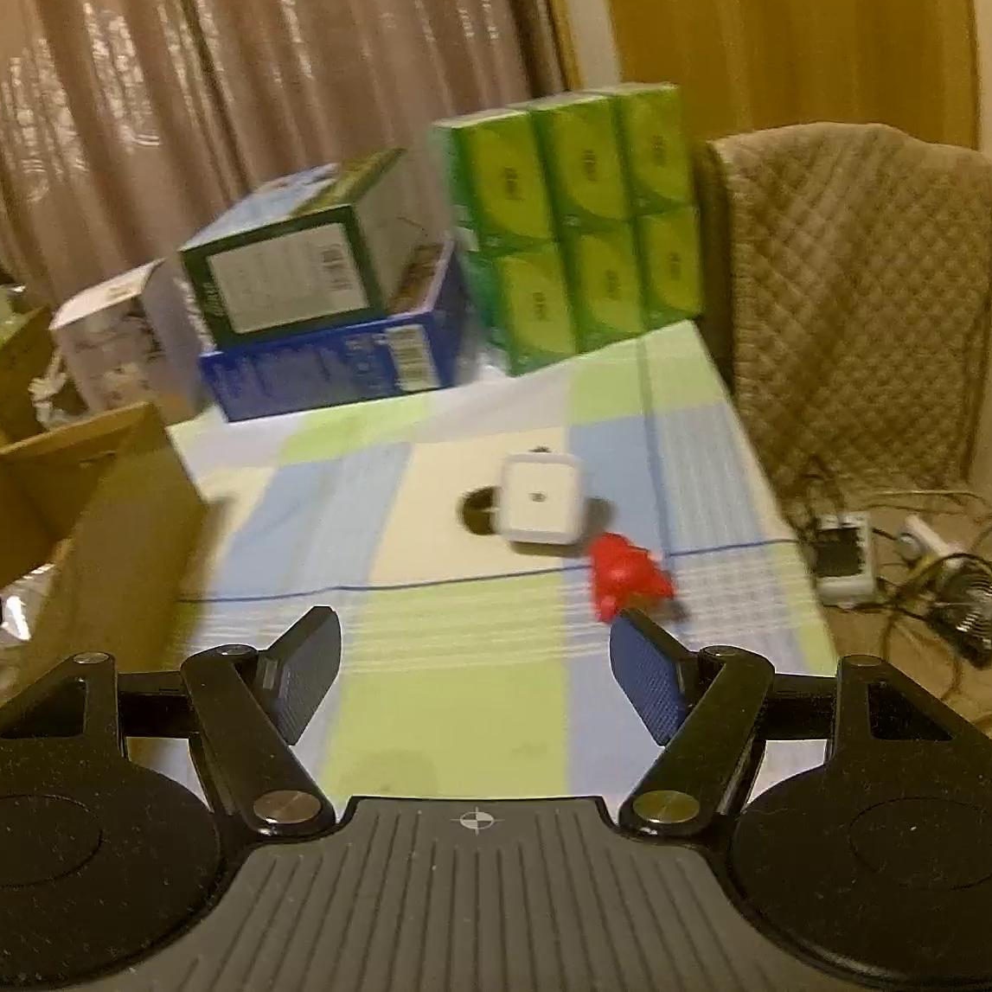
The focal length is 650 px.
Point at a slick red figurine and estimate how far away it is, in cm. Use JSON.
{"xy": [629, 579], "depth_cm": 38.3}
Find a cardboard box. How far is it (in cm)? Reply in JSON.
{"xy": [316, 248], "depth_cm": 59.1}
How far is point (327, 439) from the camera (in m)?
0.651
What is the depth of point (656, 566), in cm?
38.8
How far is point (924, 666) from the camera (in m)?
0.602
